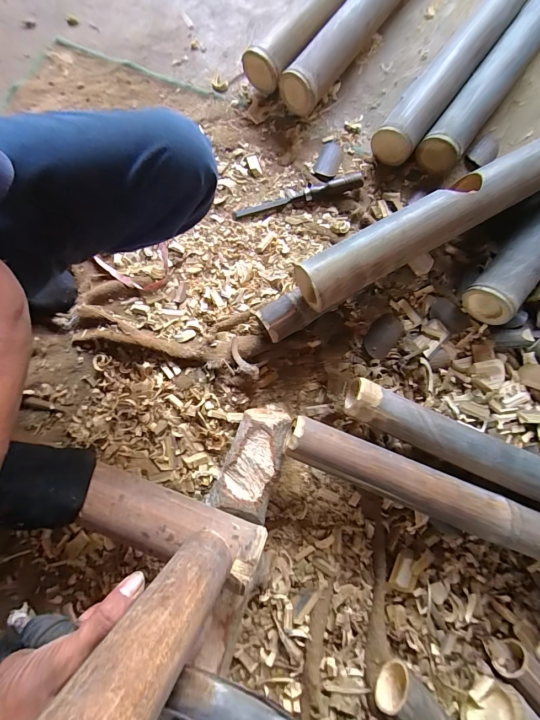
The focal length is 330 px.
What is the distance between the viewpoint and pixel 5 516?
15.57 inches

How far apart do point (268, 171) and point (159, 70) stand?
316mm

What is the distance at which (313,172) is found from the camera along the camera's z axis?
571 millimetres

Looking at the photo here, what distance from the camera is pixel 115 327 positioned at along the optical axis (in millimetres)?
534

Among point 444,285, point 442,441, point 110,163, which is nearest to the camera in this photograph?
point 110,163

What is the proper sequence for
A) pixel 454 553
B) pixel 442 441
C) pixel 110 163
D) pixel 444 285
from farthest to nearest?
pixel 444 285 > pixel 454 553 > pixel 442 441 > pixel 110 163

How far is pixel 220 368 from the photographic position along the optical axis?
20.35 inches

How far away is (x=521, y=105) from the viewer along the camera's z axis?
58.7 cm

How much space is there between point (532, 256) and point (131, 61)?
80.4 cm

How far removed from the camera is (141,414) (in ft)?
1.692

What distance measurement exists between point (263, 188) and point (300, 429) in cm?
43.6

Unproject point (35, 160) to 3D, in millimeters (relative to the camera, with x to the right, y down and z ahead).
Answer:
(-207, -178, 275)

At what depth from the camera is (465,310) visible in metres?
0.539

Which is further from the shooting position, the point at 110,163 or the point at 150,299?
the point at 150,299

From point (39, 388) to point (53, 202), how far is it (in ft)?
1.113

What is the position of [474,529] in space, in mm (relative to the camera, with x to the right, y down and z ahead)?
(260, 211, 430)

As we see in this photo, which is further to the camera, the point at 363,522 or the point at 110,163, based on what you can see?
the point at 363,522

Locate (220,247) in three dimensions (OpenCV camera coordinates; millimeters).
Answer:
(-86, -202, 557)

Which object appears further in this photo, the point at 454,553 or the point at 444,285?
the point at 444,285

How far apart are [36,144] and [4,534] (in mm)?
519

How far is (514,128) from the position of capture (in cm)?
58.2

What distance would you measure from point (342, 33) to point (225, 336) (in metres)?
0.607

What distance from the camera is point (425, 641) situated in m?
0.477
